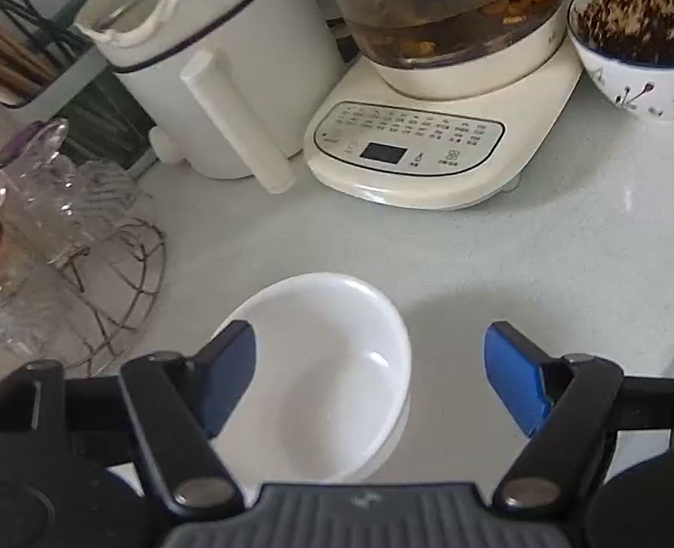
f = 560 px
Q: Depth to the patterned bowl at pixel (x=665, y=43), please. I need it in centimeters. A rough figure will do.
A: The camera is 30 centimeters from the patterned bowl at pixel (x=665, y=43).
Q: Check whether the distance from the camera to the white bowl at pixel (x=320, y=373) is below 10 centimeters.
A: no
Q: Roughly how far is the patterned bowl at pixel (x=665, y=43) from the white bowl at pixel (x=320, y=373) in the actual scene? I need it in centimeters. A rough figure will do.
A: roughly 31 centimeters
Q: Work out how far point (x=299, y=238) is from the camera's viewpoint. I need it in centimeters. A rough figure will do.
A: Approximately 38 centimeters.
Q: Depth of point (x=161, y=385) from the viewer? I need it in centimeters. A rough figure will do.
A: Close to 9 centimeters.
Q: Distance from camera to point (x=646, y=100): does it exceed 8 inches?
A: yes
